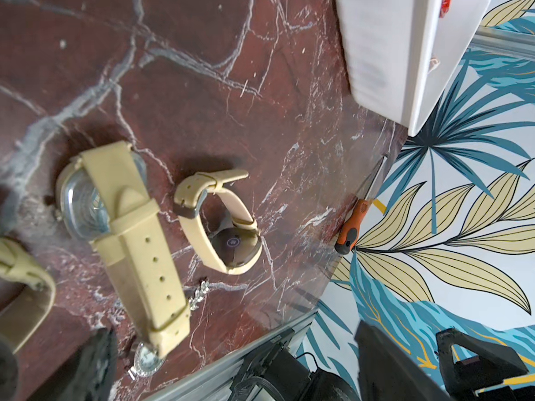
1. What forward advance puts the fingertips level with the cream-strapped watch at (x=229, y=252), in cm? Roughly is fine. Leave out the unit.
8
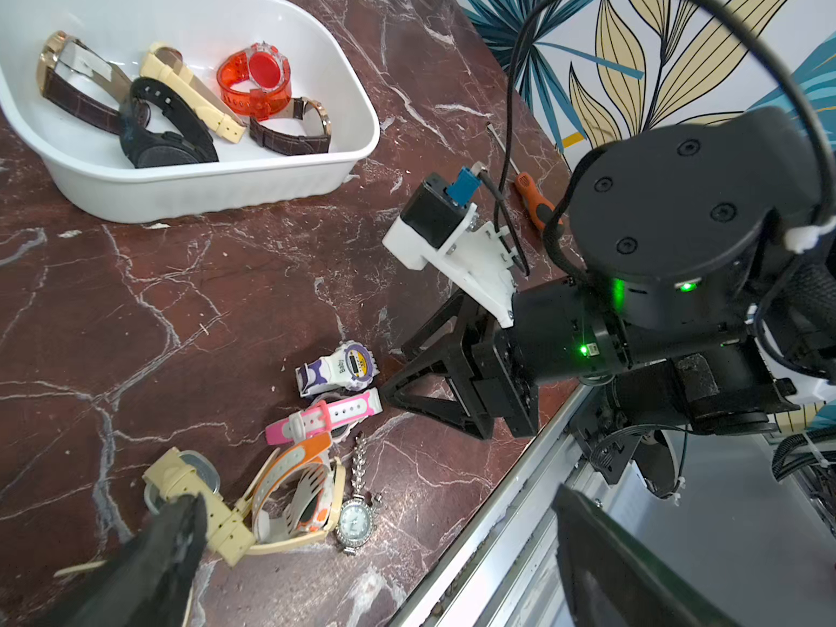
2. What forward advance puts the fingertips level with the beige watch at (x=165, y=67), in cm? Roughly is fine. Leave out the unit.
25
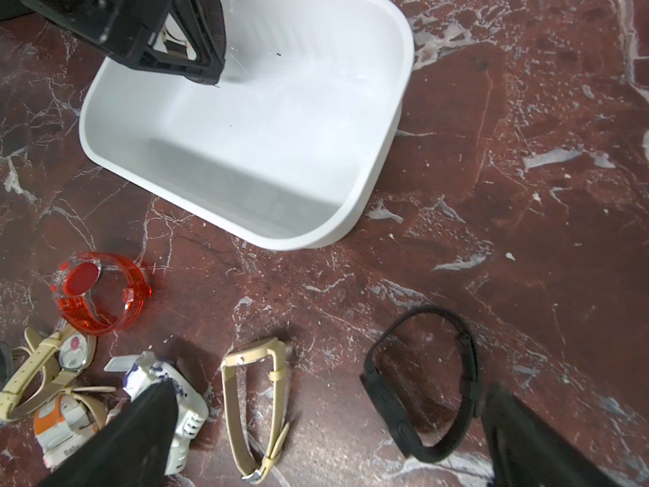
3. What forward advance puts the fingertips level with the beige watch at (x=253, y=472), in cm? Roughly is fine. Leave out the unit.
6
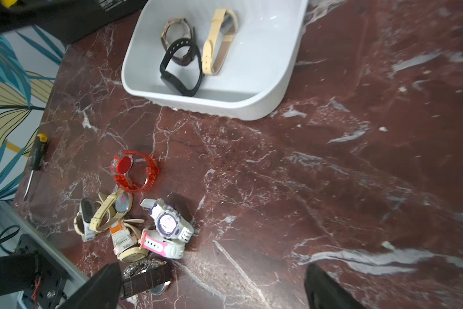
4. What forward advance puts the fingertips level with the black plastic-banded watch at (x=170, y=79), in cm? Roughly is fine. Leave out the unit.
23
